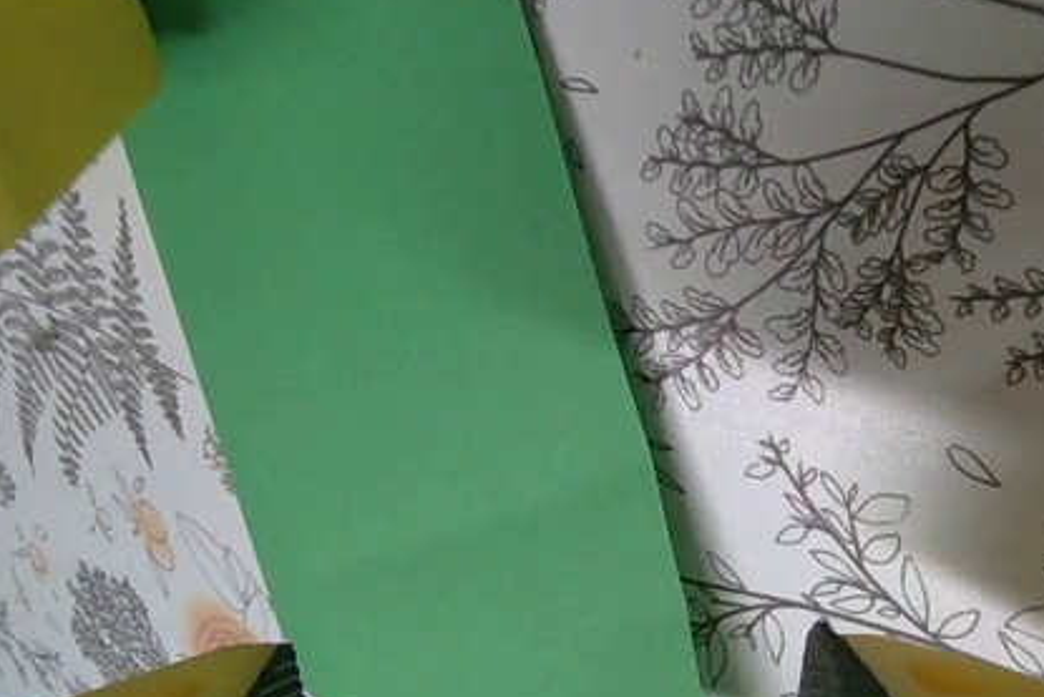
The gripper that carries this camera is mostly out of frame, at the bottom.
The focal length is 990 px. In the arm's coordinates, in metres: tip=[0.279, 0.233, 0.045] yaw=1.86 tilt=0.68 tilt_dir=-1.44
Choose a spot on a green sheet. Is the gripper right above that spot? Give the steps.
Green sheet: pixel (345, 157)
Where the gripper would land: (733, 526)
Gap right in the image ≈ -0.063 m
Gap up in the image ≈ 0.038 m
Image right, in the arm's axes = (cos(yaw), sin(yaw)) = (cos(1.86), sin(1.86)) = (-0.285, 0.958)
Image up, in the arm's axes = (-sin(yaw), cos(yaw)) = (-0.958, -0.285)
Move = gap right · image right + gap up · image up = -0.063 · (-0.285, 0.958) + 0.038 · (-0.958, -0.285) = (-0.018, -0.071) m
New position = tip + move = (0.279, 0.233) + (-0.018, -0.071) = (0.261, 0.162) m
Length of the move = √((-0.018)² + (-0.071)²) = 0.073 m
Lined up (within 0.02 m)? 0.073 ≥ 0.02, so no
